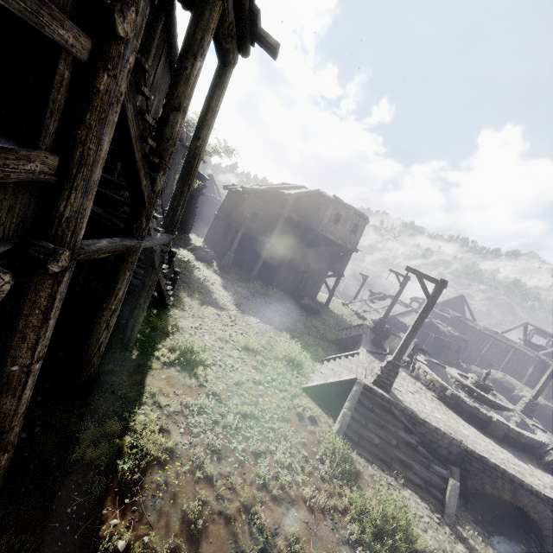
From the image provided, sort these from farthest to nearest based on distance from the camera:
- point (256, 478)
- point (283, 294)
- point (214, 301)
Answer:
point (283, 294), point (214, 301), point (256, 478)

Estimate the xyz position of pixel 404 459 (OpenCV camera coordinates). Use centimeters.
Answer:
(418, 596, 902)

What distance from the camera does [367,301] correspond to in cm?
3528

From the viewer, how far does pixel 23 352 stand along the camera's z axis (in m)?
3.62

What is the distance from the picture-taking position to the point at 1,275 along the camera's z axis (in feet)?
7.91

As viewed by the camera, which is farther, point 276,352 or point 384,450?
point 276,352

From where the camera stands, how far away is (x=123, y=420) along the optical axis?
6.27m

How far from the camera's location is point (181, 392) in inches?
310

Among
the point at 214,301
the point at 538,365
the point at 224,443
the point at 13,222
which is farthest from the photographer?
the point at 538,365

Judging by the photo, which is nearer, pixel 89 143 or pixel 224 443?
pixel 89 143

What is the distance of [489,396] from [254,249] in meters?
21.5

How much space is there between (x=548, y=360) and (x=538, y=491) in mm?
31309

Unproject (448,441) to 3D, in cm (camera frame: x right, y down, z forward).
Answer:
(593, 569, 951)

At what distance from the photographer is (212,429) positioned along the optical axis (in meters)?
7.17

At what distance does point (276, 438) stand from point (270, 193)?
1012 inches

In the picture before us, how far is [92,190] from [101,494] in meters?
5.26

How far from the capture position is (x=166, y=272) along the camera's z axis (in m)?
8.98

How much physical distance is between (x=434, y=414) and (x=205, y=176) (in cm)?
2703

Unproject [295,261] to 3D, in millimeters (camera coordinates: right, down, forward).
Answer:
(1707, -1389, 25406)

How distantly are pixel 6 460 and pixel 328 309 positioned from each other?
1032 inches

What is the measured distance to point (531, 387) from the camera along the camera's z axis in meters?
32.9

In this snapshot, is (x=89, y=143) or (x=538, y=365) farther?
(x=538, y=365)

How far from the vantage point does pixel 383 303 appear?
3456cm
